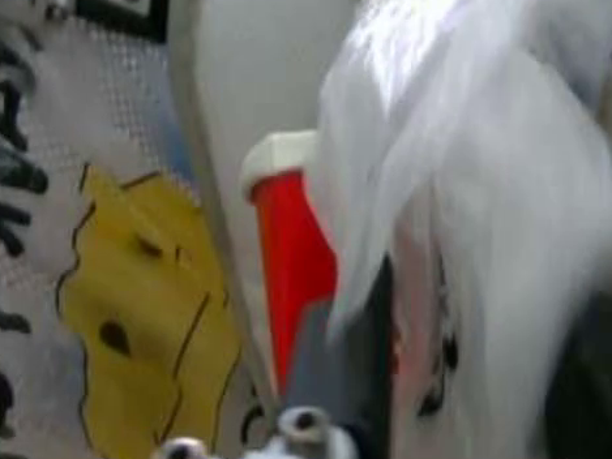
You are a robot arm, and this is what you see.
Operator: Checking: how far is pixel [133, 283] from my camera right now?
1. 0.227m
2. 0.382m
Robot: 1
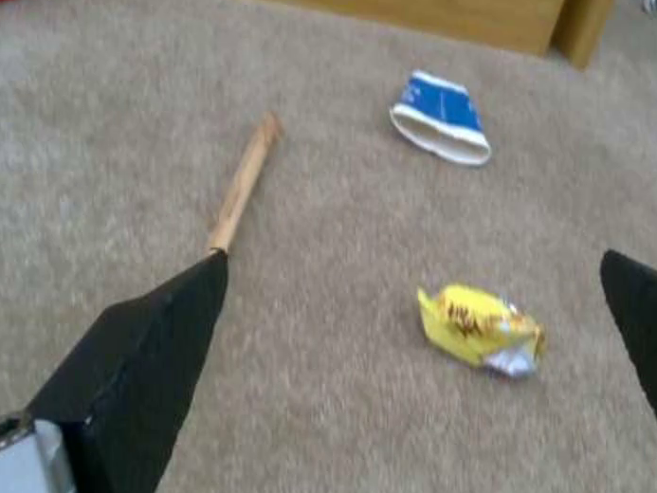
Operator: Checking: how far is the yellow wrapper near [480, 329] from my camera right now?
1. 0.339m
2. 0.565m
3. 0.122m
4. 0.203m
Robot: 1
